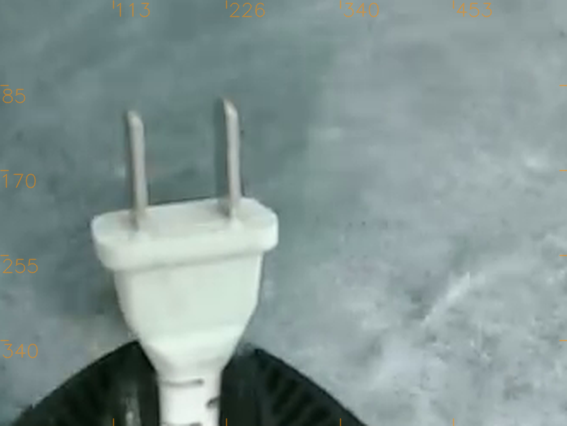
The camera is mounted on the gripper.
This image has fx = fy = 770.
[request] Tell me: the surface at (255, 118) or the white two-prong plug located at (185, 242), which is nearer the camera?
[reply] the white two-prong plug located at (185, 242)
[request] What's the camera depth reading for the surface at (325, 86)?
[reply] roughly 5.9 inches
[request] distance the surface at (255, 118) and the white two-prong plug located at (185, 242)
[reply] roughly 1.8 inches
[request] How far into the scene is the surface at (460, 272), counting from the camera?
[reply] roughly 6.1 inches
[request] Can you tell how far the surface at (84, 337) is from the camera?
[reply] roughly 5.9 inches
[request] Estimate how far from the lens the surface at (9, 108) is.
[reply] roughly 5.8 inches
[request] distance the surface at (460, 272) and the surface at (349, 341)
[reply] roughly 1.0 inches
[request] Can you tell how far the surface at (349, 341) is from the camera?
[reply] roughly 6.1 inches
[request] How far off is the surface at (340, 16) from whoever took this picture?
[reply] roughly 5.8 inches
